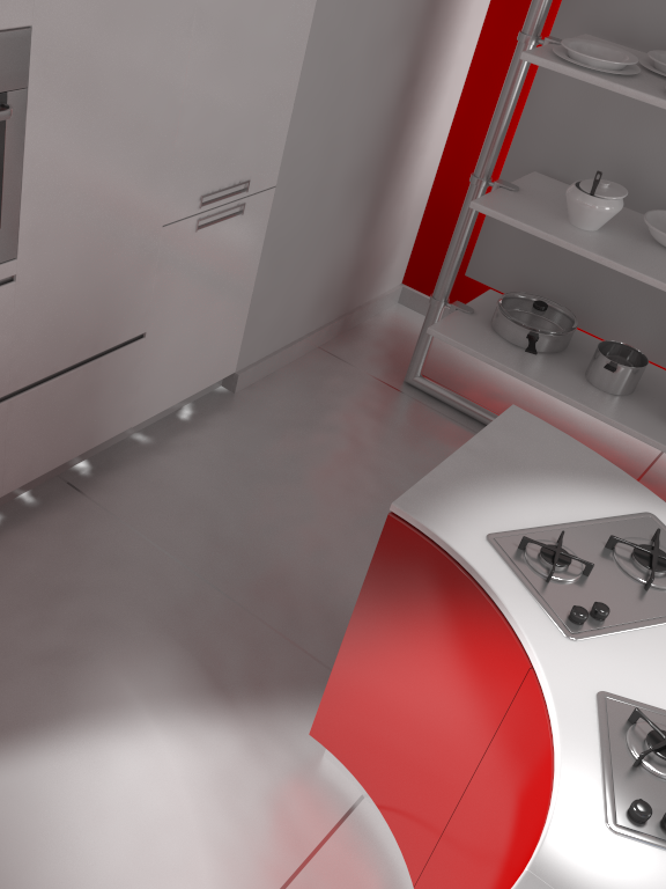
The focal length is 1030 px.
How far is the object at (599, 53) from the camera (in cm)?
327.0
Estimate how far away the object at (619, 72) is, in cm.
327.8
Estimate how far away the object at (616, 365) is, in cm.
370.1
